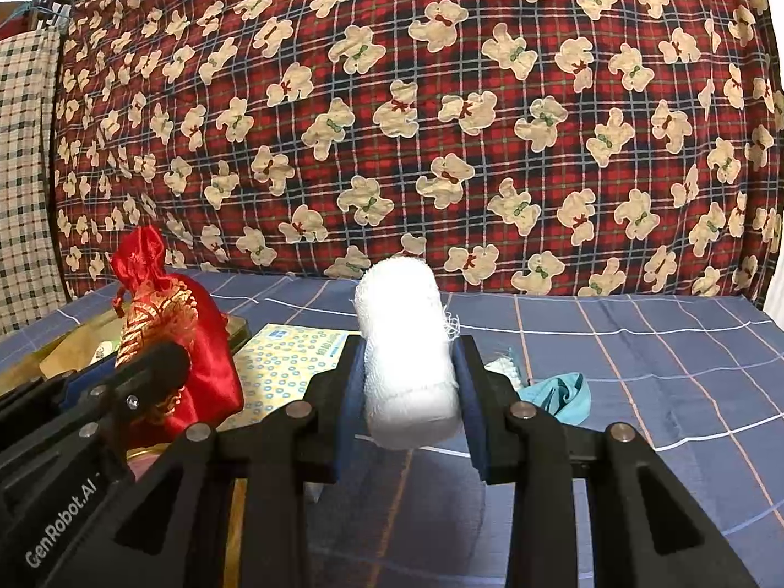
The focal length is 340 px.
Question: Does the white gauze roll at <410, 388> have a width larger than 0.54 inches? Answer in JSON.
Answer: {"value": true}

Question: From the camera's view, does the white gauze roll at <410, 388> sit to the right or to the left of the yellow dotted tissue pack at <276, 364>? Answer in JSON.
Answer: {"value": "right"}

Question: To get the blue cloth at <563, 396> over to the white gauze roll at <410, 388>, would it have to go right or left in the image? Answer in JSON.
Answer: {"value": "left"}

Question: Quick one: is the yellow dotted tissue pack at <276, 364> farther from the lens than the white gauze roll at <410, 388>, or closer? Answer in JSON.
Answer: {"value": "farther"}

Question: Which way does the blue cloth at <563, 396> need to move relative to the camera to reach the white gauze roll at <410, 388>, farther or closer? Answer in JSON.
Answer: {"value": "closer"}

